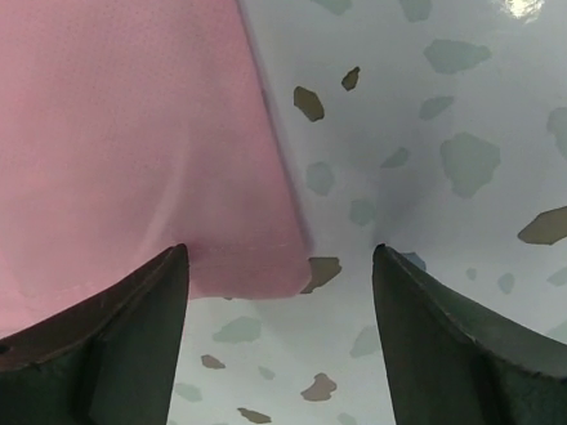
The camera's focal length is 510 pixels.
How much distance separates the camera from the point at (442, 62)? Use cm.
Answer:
11.6 cm.
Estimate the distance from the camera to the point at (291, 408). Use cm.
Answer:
21.0 cm.
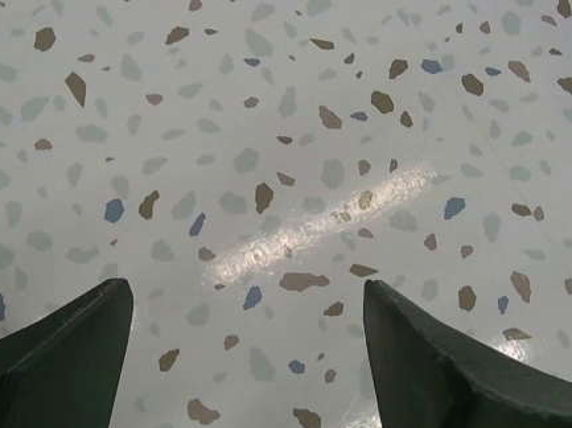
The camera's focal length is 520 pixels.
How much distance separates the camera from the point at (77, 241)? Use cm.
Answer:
31.6 cm.
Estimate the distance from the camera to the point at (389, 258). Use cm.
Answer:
33.4 cm.
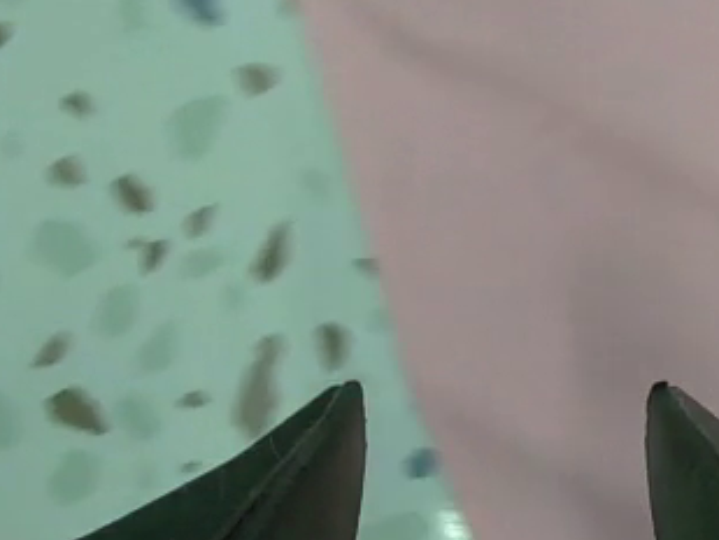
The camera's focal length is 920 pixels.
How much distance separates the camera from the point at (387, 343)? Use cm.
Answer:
25.8 cm.
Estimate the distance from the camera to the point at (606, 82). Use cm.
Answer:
23.8 cm.
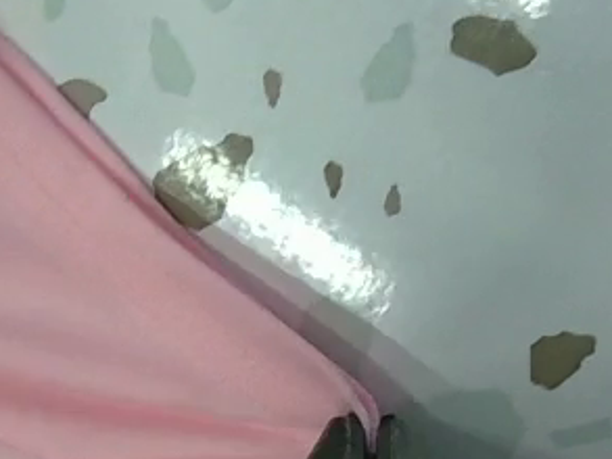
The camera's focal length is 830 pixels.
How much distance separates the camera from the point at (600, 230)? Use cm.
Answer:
12.8 cm.
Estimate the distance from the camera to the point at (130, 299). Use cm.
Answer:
16.6 cm.
